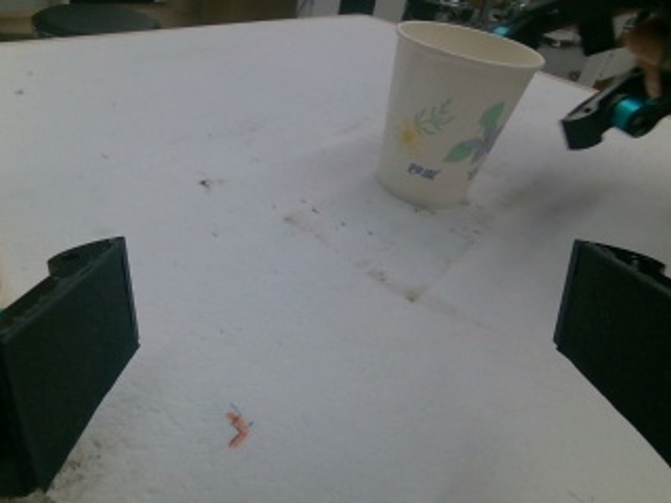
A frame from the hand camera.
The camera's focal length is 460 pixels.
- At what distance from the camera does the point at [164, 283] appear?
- 17.1 cm
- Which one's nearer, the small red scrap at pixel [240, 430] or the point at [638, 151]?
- The small red scrap at pixel [240, 430]
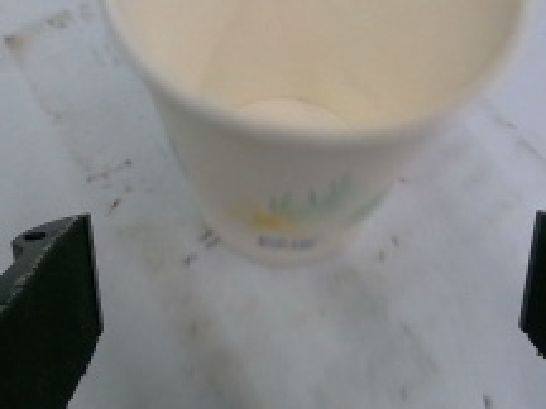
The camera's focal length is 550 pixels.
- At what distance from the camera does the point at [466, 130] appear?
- 17.7 cm
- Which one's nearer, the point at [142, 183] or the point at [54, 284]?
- The point at [54, 284]
